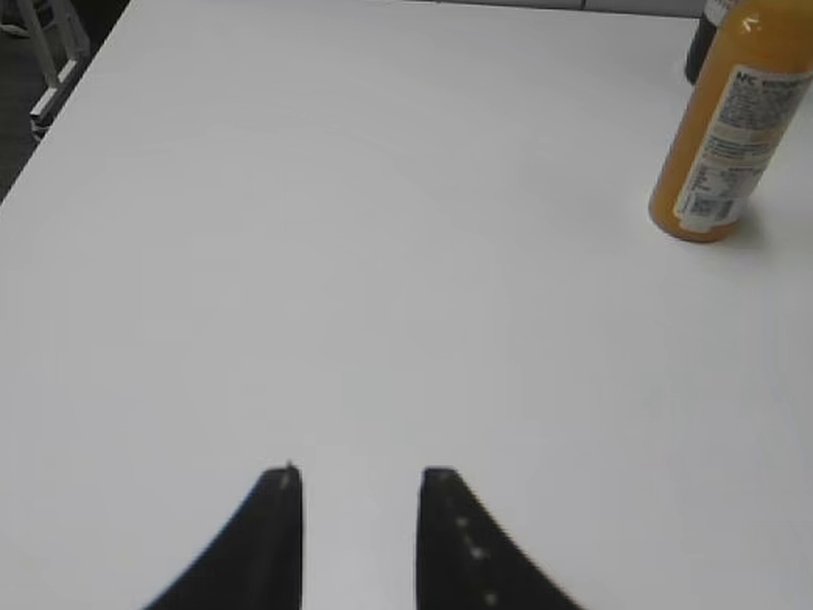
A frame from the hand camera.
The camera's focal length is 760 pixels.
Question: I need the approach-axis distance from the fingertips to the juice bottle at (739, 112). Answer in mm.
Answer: 327 mm forward.

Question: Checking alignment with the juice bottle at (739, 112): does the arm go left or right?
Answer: I'm going with right.

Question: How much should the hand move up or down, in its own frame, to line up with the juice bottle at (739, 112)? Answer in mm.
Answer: It's 34 mm up.

